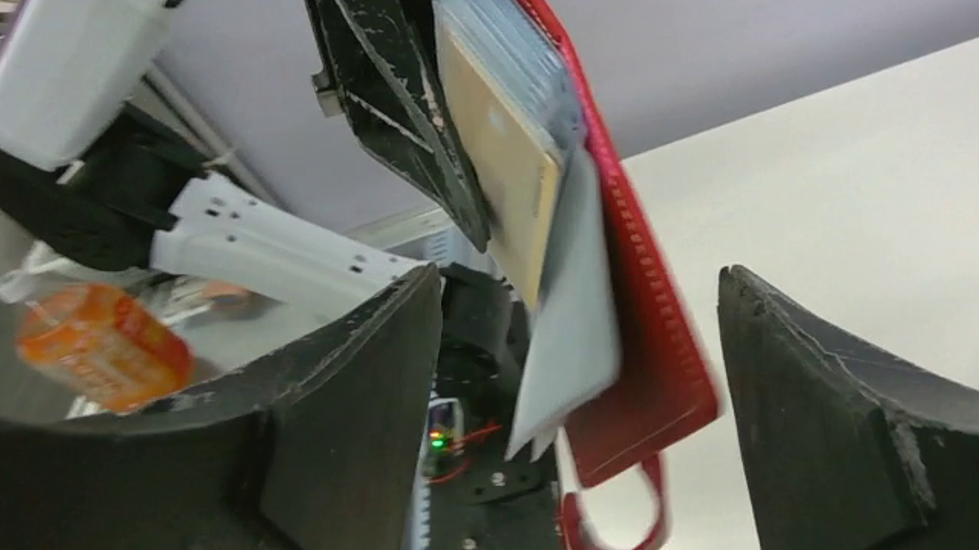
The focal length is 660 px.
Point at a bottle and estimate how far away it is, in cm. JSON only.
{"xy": [94, 342], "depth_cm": 66.1}
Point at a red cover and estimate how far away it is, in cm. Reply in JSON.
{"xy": [658, 406], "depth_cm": 15.5}
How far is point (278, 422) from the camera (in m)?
0.07
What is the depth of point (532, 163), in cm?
17.0
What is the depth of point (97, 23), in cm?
32.5
